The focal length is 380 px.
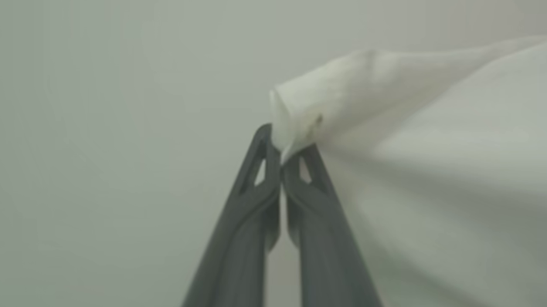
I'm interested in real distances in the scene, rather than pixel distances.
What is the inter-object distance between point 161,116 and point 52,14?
5.40 inches

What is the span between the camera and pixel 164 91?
37.4cm

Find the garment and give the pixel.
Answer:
[503, 180]

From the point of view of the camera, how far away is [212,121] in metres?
0.39

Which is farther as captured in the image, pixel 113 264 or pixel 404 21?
pixel 113 264

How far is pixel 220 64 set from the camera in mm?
370

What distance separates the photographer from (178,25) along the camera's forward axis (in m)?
0.36

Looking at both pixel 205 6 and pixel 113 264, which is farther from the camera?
pixel 113 264

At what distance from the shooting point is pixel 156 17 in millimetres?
357

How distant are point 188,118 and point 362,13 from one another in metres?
0.20

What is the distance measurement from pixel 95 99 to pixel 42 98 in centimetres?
4.8

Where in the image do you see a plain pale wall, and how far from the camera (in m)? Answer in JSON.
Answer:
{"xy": [39, 35], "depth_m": 0.354}

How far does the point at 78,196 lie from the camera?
0.39m

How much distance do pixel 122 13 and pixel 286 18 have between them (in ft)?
0.51

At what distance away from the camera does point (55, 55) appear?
1.175 feet

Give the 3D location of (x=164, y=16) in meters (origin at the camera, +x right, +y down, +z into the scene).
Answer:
(-0.104, -0.131, 0.357)

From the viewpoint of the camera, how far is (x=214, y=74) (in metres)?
0.37

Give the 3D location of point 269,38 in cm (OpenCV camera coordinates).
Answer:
(-0.5, -11.3, 36.1)
